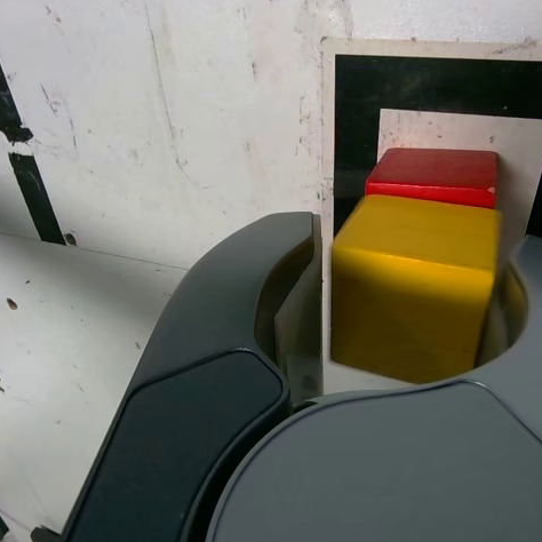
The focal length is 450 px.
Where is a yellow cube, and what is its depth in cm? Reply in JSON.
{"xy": [414, 261], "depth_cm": 10.6}
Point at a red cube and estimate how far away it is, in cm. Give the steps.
Position in the image: (460, 176)
Edge pixels: (373, 170), (495, 180)
Size in the image = sqrt((495 - 373)^2 + (180 - 170)^2) = 122 px
Actual size ≈ 3.9 cm
Distance from the camera = focal length * actual size / size in the image = 450 * 3.9 / 122 = 14.4 cm
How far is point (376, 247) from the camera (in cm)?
11.1
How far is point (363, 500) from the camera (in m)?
0.053
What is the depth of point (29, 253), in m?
0.292
